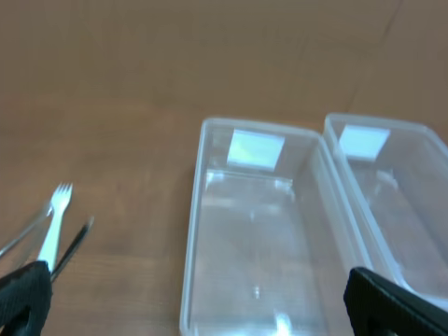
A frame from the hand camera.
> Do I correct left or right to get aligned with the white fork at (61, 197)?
Left
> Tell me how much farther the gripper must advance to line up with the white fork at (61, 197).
30.3 centimeters
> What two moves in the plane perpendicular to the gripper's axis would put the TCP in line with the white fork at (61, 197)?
Left: 20.1 centimeters, down: 15.7 centimeters
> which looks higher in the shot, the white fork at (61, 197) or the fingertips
The white fork at (61, 197)
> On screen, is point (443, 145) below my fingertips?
No
